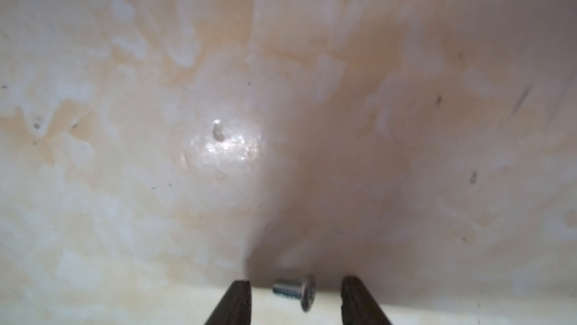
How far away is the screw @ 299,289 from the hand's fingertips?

0.4 cm

